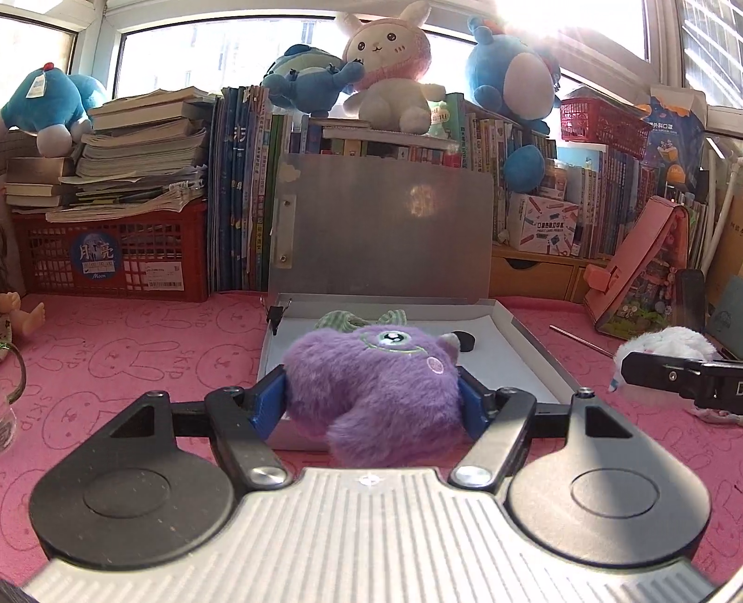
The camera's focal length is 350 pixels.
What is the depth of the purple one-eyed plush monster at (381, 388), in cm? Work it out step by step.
True size ≈ 6.4 cm
Endpoints: (287, 390), (459, 387)
Size in pixels = √((459 − 287)² + (390 − 387)²) = 172 px
Distance = focal length × true size ÷ size in pixels = 350 × 6.4 ÷ 172 = 13.0 cm
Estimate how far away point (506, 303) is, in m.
0.55
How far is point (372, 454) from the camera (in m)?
0.11
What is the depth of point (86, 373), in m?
0.26
